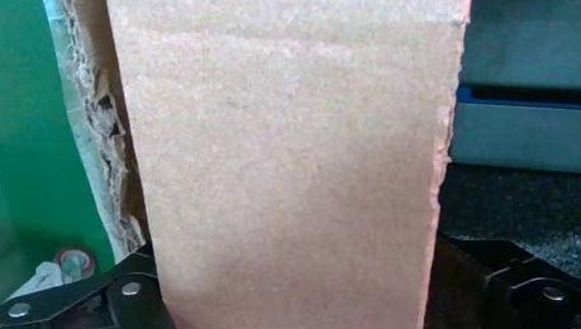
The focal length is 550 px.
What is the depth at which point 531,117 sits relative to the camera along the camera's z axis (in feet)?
1.057

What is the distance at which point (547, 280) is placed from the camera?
12.6cm

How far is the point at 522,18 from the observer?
0.319 meters

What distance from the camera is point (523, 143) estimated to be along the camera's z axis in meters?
0.329

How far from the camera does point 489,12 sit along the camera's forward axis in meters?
0.323
